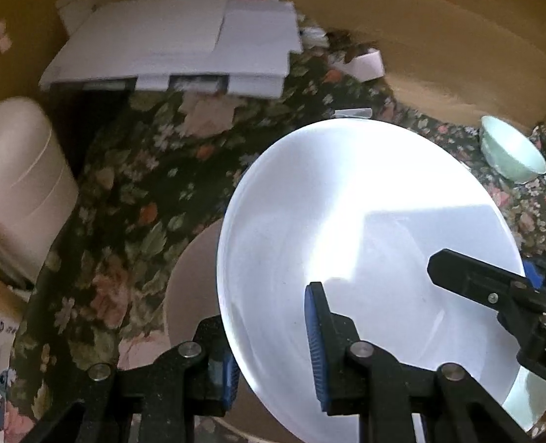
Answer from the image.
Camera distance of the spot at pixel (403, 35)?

Roughly 33.0 centimetres.

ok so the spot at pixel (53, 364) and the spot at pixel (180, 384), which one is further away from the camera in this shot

The spot at pixel (53, 364).

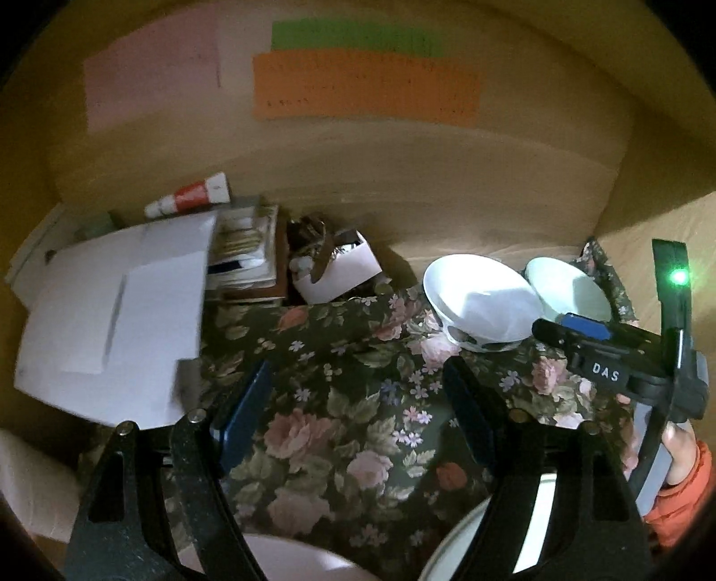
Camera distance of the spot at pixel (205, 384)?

Roughly 17.2 centimetres.

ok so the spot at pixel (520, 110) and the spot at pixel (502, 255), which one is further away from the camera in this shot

The spot at pixel (502, 255).

